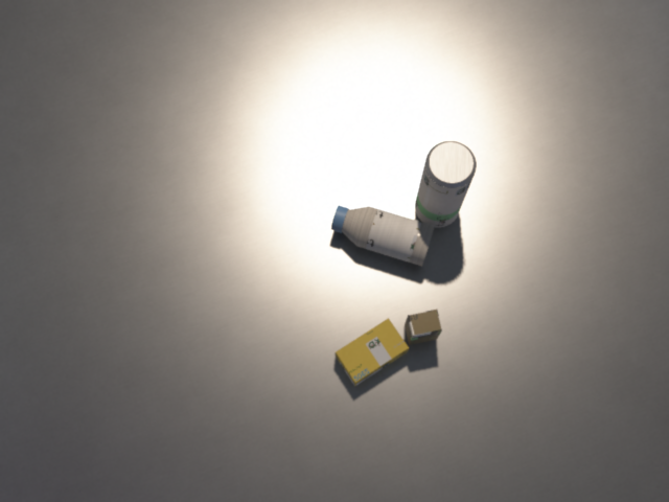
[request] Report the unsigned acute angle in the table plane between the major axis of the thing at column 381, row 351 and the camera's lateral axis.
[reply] 33 deg.
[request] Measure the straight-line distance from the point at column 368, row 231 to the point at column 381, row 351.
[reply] 134 mm.
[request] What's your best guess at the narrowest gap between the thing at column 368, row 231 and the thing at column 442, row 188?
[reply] 6 mm.
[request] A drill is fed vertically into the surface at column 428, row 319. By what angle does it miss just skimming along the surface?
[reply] 90 deg.
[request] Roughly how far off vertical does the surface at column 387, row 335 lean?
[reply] 90 deg.
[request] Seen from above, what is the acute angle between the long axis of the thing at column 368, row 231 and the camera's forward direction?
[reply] 70 deg.
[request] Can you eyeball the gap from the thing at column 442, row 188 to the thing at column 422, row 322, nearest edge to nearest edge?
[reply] 109 mm.
